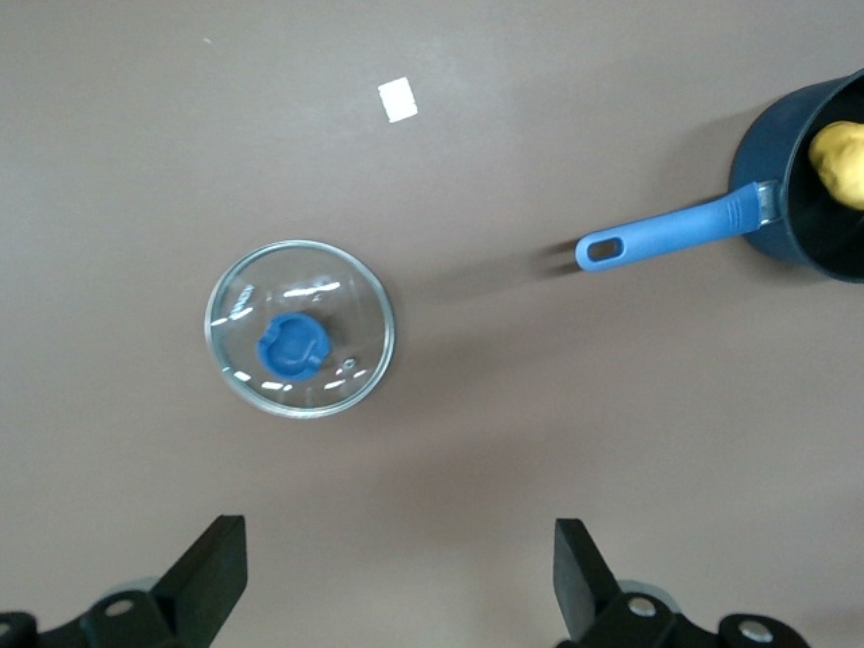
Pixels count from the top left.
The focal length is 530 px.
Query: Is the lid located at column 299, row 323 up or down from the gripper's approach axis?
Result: Up
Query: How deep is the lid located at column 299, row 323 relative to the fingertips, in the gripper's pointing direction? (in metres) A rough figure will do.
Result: Around 0.28 m
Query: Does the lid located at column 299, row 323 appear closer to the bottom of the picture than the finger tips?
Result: No
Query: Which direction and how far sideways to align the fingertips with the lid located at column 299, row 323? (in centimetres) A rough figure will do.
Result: 11 cm to the left
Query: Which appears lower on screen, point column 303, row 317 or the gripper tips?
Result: The gripper tips
